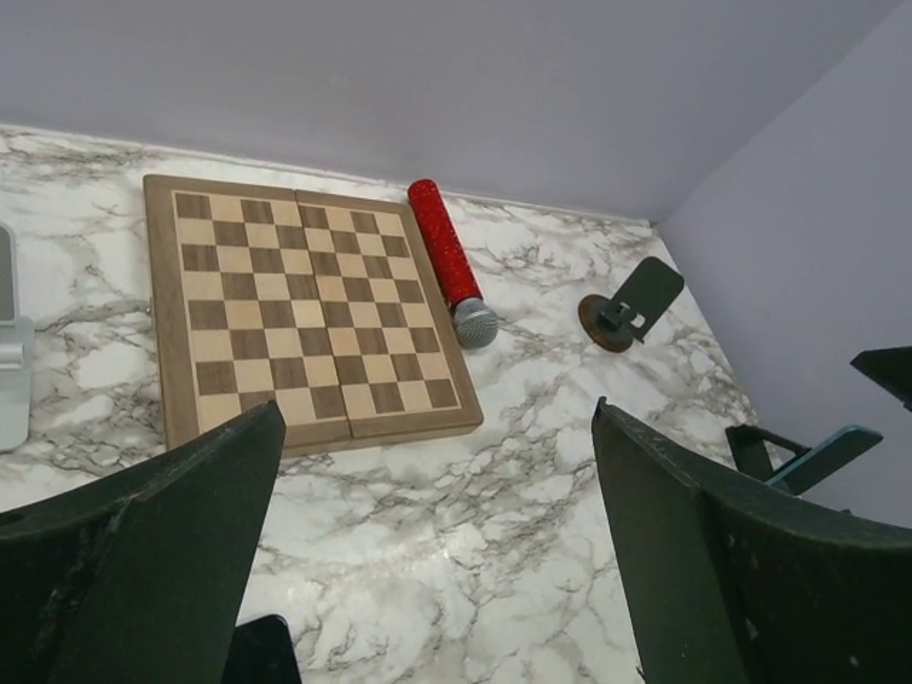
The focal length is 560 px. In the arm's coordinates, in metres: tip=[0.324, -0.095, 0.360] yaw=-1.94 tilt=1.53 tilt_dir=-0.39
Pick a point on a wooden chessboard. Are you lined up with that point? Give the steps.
Wooden chessboard: at (299, 299)
Where the gripper would land if it went straight down: (230, 633)
Gap right in the picture ≈ -0.009 m (measured parallel to the ground, though from here the point appears right of the landing spot)
Gap up in the picture ≈ 0.283 m
Picture right, in the arm's axes = (cos(yaw), sin(yaw)) = (cos(-1.94), sin(-1.94)) = (-0.361, -0.933)
Picture up, in the arm's axes = (-sin(yaw), cos(yaw)) = (0.933, -0.361)
Move = gap right × picture right + gap up × picture up = -0.009 × (-0.361, -0.933) + 0.283 × (0.933, -0.361) = (0.267, -0.094) m
New position = tip + move = (0.324, -0.095) + (0.267, -0.094) = (0.591, -0.189) m
Length of the move = √(0.267² + (-0.094)²) = 0.283 m
Lined up (within 0.02 m)? 0.283 ≥ 0.02, so no
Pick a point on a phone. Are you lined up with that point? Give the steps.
Phone: at (261, 654)
Where the gripper would land if it went straight down: (230, 633)
Gap right in the picture ≈ 0.023 m
Gap up in the picture ≈ -0.014 m
Picture right, in the arm's axes = (cos(yaw), sin(yaw)) = (cos(-1.94), sin(-1.94)) = (-0.361, -0.933)
Picture up, in the arm's axes = (-sin(yaw), cos(yaw)) = (0.933, -0.361)
Move = gap right × picture right + gap up × picture up = 0.023 × (-0.361, -0.933) + (-0.014) × (0.933, -0.361) = (-0.021, -0.016) m
New position = tip + move = (0.324, -0.095) + (-0.021, -0.016) = (0.303, -0.111) m
Length of the move = √((-0.021)² + (-0.016)²) = 0.026 m
Lined up (within 0.02 m)? 0.026 ≥ 0.02, so no
